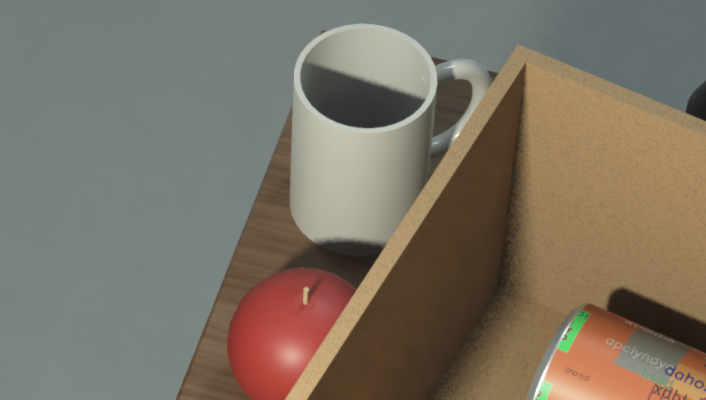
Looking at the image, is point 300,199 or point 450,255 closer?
point 450,255

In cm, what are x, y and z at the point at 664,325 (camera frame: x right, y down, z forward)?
(14.9, 6.0, 141.5)

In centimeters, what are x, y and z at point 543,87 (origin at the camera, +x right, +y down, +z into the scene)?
(8.5, -5.0, 133.2)

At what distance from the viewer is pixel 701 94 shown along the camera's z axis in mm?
1422

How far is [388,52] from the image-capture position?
1444 millimetres

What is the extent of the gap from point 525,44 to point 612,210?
4.357 ft

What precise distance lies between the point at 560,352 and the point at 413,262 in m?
0.101

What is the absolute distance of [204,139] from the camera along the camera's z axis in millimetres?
2608

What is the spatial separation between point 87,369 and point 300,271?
1089 mm

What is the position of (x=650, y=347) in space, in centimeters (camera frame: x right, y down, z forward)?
(13.5, 6.7, 134.7)

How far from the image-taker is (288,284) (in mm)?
1375

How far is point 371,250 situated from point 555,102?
0.168m

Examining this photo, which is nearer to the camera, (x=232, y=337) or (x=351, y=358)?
(x=351, y=358)

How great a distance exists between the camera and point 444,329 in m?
1.388

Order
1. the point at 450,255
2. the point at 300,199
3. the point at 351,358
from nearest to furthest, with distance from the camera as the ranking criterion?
the point at 351,358 → the point at 450,255 → the point at 300,199

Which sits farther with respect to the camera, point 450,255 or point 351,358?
point 450,255

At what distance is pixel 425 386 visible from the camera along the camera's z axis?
139.8 cm

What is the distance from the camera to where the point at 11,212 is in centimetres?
255.0

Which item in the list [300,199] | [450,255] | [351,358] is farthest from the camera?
[300,199]

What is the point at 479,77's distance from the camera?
1.447 meters

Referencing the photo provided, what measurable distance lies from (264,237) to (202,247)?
106.5 centimetres

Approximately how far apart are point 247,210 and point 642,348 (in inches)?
48.68

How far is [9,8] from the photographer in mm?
2694
